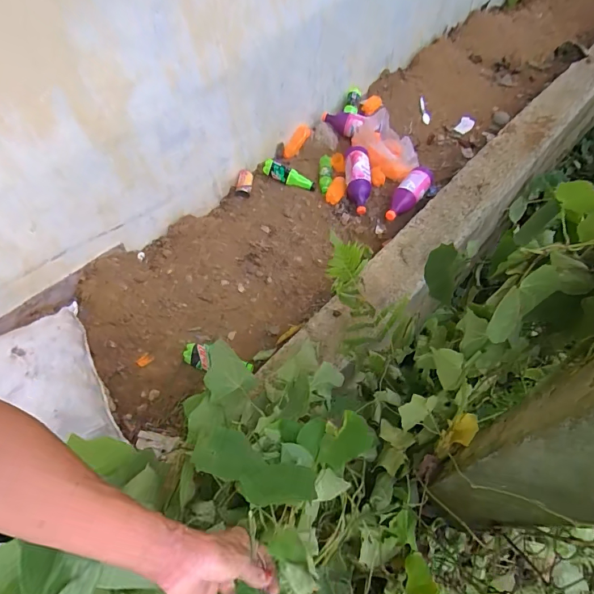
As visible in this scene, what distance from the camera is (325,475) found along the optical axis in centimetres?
53.1

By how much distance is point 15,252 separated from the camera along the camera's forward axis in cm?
105.7

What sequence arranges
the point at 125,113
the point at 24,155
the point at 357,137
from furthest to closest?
the point at 357,137 → the point at 125,113 → the point at 24,155

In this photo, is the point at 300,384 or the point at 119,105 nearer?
the point at 300,384

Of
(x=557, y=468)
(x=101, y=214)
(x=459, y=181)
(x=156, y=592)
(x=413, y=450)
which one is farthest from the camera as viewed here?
(x=459, y=181)

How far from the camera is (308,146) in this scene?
5.268 ft

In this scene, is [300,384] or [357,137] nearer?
[300,384]

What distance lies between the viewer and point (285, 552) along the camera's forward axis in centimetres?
33.1

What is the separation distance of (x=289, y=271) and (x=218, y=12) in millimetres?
703

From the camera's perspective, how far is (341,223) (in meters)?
1.405

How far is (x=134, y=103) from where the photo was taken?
1118 mm

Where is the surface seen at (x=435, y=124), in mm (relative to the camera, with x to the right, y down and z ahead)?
(569, -697, 1664)

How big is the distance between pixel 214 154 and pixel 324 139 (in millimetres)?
469

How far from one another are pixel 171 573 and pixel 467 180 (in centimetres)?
132.7

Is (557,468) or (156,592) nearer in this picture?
(557,468)

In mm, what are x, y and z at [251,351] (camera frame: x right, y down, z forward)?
(-131, 161, 1167)

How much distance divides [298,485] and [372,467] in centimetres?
28.0

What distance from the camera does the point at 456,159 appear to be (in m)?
1.533

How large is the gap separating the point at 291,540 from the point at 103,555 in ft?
0.478

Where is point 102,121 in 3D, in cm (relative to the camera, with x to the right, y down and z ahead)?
(-46.7, -42.0, 102.9)

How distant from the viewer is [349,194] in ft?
4.760

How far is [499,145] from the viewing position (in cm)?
138.8

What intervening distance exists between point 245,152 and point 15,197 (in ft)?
2.480
